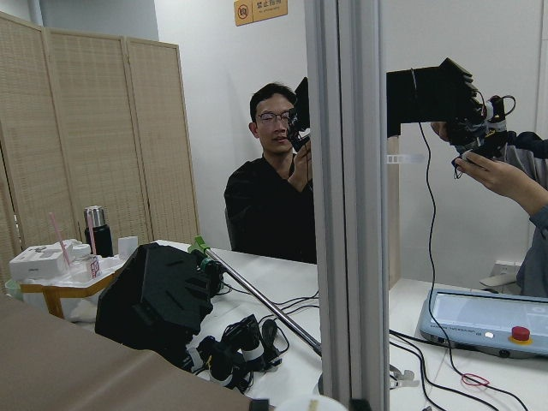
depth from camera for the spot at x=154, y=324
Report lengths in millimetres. The depth is 714 millimetres.
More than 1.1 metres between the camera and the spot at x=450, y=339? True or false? false
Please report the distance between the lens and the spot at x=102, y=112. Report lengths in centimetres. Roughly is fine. It's roughly 203 centimetres from the lens.
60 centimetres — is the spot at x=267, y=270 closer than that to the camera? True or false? false
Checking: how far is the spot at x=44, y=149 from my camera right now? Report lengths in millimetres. 1757 millimetres, roughly.
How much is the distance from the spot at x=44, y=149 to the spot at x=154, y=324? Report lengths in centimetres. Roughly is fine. About 140 centimetres, straight-line.
